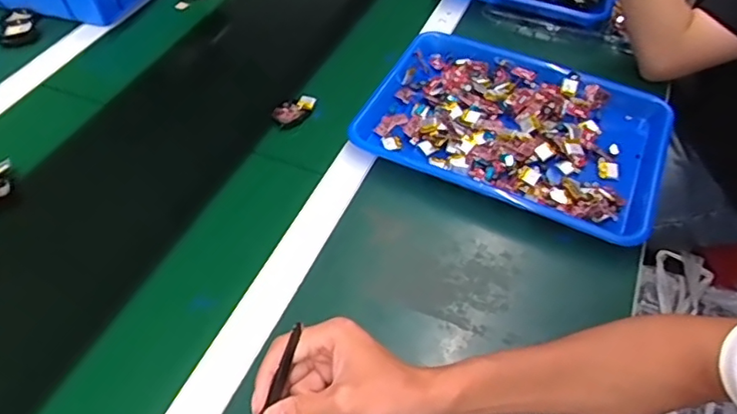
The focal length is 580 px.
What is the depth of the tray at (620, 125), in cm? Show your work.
Edges: (364, 104), (655, 213)
Real size: about 36.7 cm
Apparent size = sqrt((655 - 364)^2 + (213 - 104)^2) = 311 px
Distance = focal length * real size / apparent size = 580 * 36.7 / 311 = 68.4 cm
